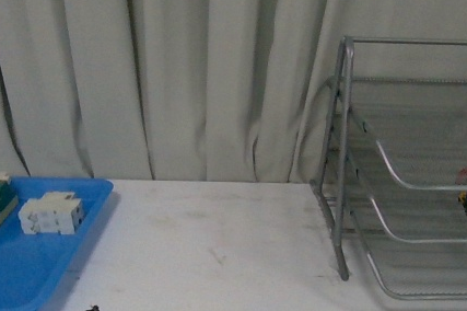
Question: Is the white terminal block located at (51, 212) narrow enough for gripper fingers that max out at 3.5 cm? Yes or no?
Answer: no

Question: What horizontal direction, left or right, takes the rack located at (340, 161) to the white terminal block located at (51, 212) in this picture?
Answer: left

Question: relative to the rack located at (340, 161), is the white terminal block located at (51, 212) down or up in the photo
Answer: down

